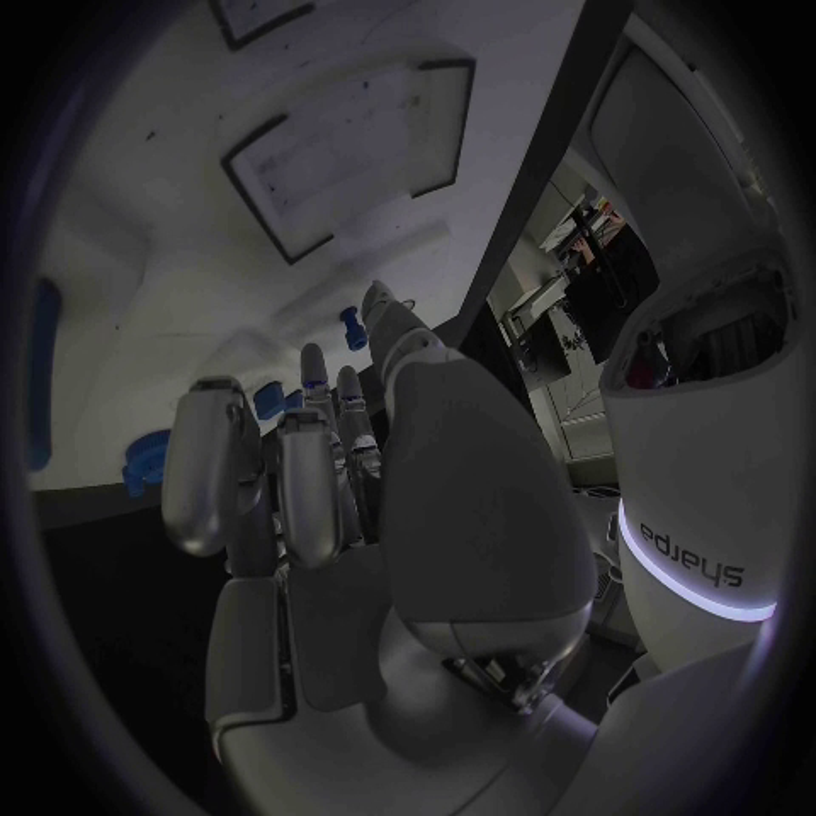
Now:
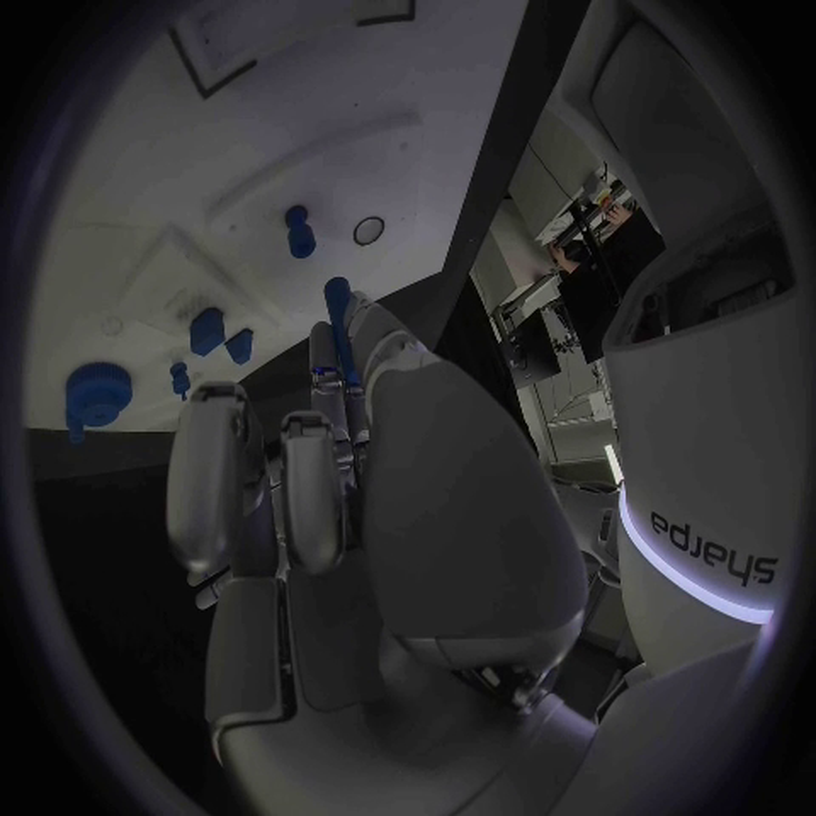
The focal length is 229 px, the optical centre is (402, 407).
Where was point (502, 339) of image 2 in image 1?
[512, 343]
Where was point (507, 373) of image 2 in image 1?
[518, 377]
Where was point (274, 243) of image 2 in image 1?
[328, 332]
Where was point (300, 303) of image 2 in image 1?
[342, 364]
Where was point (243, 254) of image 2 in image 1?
[303, 342]
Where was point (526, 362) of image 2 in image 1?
[536, 365]
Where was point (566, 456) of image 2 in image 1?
[581, 453]
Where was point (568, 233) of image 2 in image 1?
[571, 238]
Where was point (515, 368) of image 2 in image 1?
[526, 371]
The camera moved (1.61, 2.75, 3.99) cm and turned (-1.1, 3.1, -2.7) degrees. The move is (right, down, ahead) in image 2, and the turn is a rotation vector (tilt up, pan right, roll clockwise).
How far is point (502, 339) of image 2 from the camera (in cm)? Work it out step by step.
Match in image 1: (512, 343)
Lens distortion: too large to triangulate
Depth by eye ≈ 130.3 cm
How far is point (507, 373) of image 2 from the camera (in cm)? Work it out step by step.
Match in image 1: (518, 377)
Lens distortion: too large to triangulate
Depth by eye ≈ 125.6 cm
